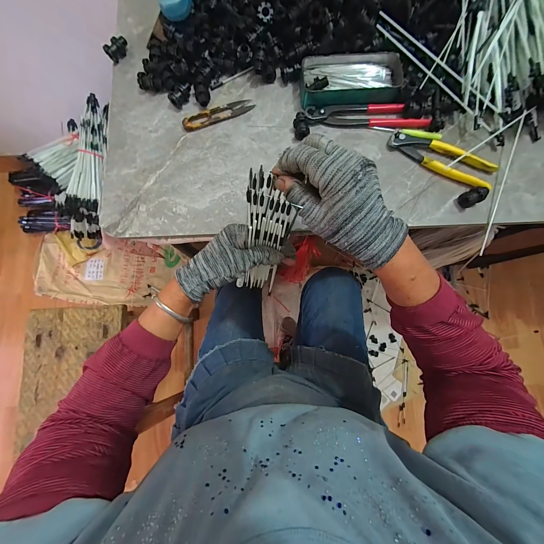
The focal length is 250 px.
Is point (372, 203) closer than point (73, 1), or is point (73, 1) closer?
point (372, 203)

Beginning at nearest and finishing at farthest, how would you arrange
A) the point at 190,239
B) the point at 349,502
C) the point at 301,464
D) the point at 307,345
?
1. the point at 349,502
2. the point at 301,464
3. the point at 190,239
4. the point at 307,345

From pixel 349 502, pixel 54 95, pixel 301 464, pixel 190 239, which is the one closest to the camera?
pixel 349 502

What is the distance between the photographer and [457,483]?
0.178m

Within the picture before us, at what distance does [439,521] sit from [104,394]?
0.992 ft

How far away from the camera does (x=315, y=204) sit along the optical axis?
230mm

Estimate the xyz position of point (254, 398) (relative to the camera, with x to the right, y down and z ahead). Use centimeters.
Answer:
(-2.9, 21.0, 40.8)

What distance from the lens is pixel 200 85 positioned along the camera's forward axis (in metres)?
0.391

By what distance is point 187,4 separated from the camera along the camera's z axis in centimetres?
39.1

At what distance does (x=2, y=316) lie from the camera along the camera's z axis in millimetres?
1177

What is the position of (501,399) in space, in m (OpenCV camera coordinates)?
(0.202, 0.112, 0.217)

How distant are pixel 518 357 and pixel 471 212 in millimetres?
1190

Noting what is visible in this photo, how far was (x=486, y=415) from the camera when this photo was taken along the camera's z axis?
207 mm

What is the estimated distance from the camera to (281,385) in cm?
42.6

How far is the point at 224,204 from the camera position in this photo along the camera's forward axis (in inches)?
14.93

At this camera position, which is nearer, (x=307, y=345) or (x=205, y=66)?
(x=205, y=66)

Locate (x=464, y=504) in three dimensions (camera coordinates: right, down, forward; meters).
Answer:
(0.131, 0.158, 0.167)

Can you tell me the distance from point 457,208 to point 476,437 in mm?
323

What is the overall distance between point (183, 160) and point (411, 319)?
0.393 m

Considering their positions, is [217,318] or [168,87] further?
[217,318]

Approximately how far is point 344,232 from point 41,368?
78.2 cm

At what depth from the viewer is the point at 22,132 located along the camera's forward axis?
1.296 meters

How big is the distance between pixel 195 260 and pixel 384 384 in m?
1.077
